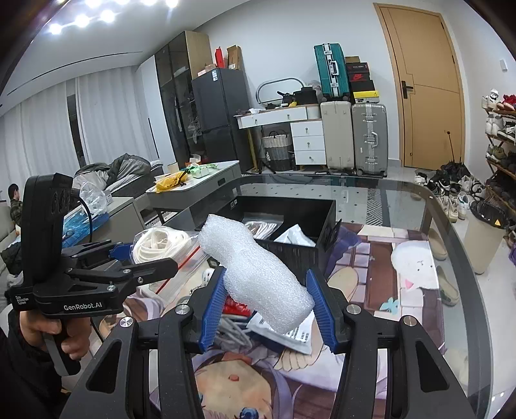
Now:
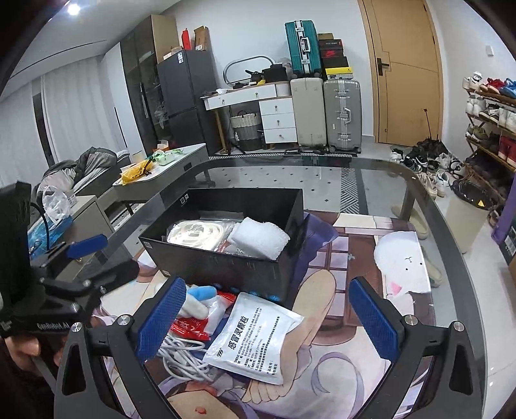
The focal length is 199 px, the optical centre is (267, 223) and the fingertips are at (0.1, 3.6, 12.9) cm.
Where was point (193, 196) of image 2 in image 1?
[242, 201]
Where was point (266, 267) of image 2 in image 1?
[308, 254]
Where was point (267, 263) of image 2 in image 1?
[310, 250]
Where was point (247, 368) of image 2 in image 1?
[283, 336]
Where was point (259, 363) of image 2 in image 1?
[294, 332]
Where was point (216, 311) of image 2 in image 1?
[259, 293]
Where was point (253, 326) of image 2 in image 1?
[289, 305]
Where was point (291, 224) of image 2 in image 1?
[326, 225]
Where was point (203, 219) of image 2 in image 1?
[247, 219]
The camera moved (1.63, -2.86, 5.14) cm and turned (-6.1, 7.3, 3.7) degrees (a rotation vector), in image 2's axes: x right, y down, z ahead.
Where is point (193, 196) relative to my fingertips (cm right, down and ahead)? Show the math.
In image 1: (242, 201)
Lens distortion: too large to triangulate
Depth ≈ 29.3 cm
Right of the camera ≈ -11.5 cm
Down from the camera ≈ -4.2 cm
From the fingertips = (right, down, depth) − fingertips = (-11.5, -4.2, 29.3) − (0.1, 3.6, 12.9) = (-11.6, -7.8, 16.4) cm
Between the fingers? no
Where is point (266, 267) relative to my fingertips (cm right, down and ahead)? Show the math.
In image 1: (308, 254)
Lens distortion: small
Without the rotation = (308, 254) rotated by (6.1, -7.3, -3.7) degrees = (283, 230)
Shift in y = 230 − 267 = -37 px
Pixels from centre = 230 − 223 = 7 px
Depth = (focal length × move down − pixels from centre × move ahead) / shift = (199 × (-2.86) − 7 × 5.14) / (-37) = (-569.14 − 35.98) / (-37) = -605.12 / (-37) = 16.4 cm
Right of the camera = (x − centre x) × depth / focal length = (266 − 267) × 16.4 / 199 = -0.1 cm
Down from the camera = (y − centre y) × depth / focal length = (267 − 223) × 16.4 / 199 = 3.6 cm
From the fingertips = (right, down, depth) − fingertips = (-0.1, 3.6, 16.4) − (0.1, 3.6, 12.9) = (-0.2, 0.0, 3.5) cm
Between the fingers? no
